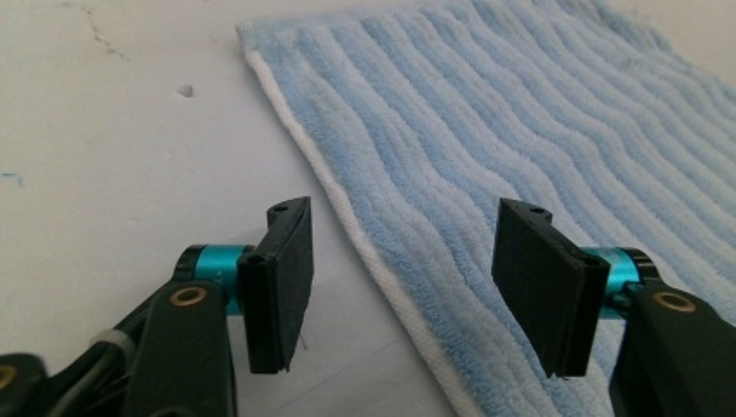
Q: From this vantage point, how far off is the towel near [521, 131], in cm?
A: 17.0 centimetres
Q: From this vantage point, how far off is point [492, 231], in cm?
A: 13.5 centimetres
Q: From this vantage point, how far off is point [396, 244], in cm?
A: 12.4 centimetres
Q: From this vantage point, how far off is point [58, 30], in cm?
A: 14.7 centimetres
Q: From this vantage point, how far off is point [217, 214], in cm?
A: 11.7 centimetres
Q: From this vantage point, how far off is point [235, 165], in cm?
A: 12.9 centimetres
